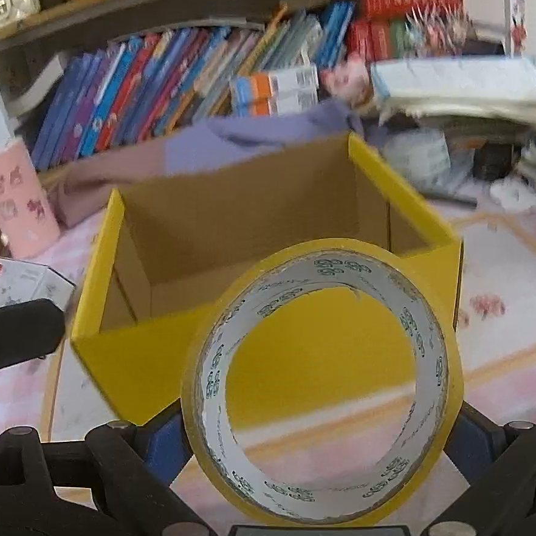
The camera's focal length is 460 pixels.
what's the camera-frame offset from the yellow box located at column 175, row 239 to the yellow tape roll located at column 304, row 269 (left/right, up/down, forward/back)? I need it in m. Use signs: + is right and down and forward. (+0.137, +0.048, -0.310)
Would the yellow tape roll turn out narrow enough for fingers spreading to 0.1 m? Yep
